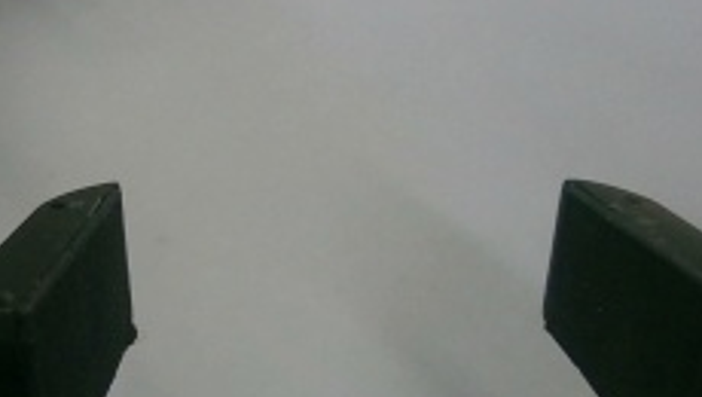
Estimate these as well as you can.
The depth of the point at [135, 151] is 9.0 inches.
The point at [495, 392] appears at a camera distance of 5.9 inches.
Along the camera's viewing axis, the point at [337, 273] is 7.1 inches out.
